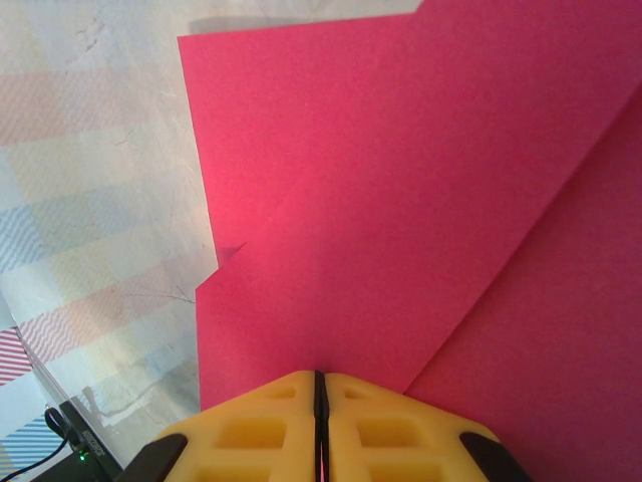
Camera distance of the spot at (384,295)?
7.1 cm
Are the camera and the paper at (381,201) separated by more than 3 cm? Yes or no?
yes
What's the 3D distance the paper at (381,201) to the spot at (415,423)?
3.9 cm
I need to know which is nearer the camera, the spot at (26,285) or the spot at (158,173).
the spot at (158,173)
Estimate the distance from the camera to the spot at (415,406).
7.1 cm
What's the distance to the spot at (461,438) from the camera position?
6.1 cm
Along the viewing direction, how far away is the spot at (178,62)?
8.7 cm
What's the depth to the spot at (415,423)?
6.8 cm
